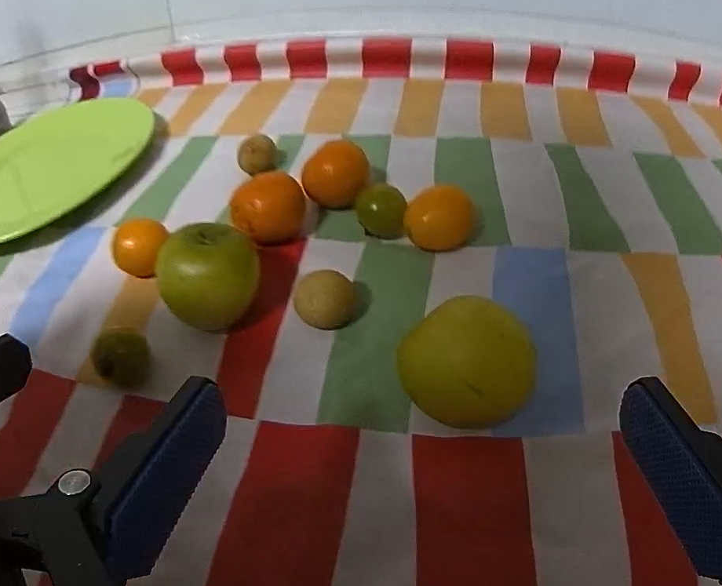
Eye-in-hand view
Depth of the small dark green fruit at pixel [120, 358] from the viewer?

approx. 19.1 centimetres

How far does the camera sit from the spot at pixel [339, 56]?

approx. 40.1 centimetres

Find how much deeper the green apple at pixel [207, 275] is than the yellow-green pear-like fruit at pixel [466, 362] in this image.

approx. 4.1 centimetres

